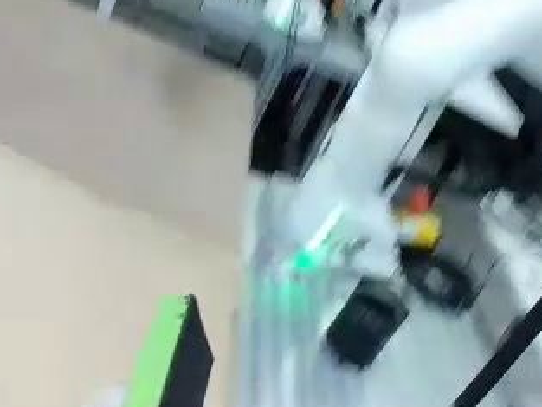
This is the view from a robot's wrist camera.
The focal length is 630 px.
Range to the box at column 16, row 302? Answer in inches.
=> About 15.3 inches
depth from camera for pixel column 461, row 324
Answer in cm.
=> About 103.0 centimeters
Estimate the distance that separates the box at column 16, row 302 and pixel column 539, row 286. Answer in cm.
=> About 89.5 centimeters
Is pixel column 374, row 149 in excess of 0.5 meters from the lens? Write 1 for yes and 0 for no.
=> 1
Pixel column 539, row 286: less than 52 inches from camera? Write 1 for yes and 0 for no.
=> 1
